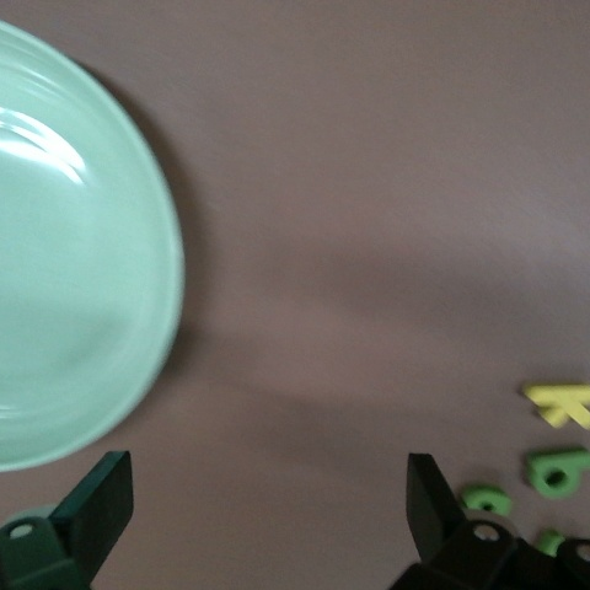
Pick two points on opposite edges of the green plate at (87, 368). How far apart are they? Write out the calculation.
True size ≈ 18.0 cm
Edges: (43, 42), (43, 462)
Apparent size = 462 − 42 = 420 px
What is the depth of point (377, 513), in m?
0.26
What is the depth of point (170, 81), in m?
0.21
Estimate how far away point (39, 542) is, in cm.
10.0
